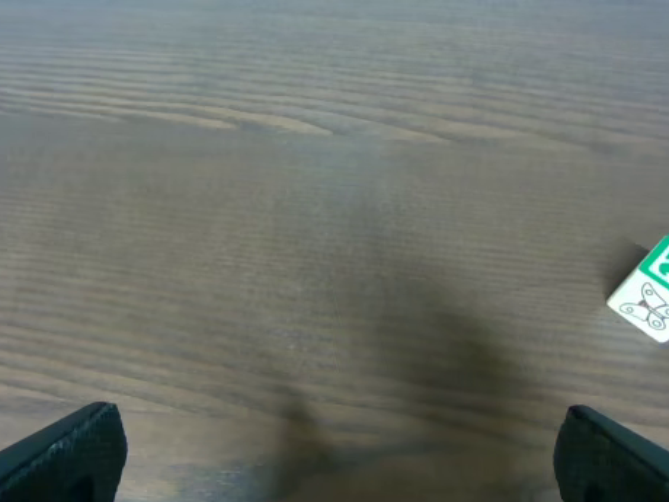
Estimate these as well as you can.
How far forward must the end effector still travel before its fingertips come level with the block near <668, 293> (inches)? In the gripper's forward direction, the gap from the tips to the block near <668, 293> measures 4.0 in.
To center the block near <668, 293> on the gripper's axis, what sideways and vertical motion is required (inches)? The in-plane displacement from the gripper axis to the block near <668, 293> amounts to 5.5 in to the right and 1.0 in down.
